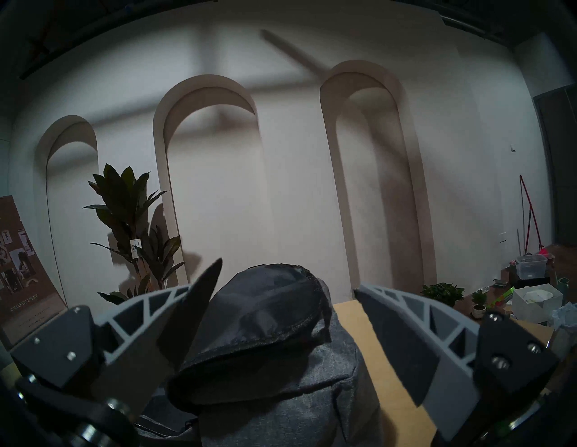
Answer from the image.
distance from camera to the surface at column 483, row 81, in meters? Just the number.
1.965
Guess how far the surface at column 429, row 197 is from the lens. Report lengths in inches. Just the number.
67.6
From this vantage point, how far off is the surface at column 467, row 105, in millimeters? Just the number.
1741
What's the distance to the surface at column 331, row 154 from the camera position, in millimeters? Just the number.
1834
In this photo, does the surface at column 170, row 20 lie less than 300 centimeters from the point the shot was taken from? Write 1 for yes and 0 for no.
1
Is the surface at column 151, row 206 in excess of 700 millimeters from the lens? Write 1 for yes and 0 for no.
1
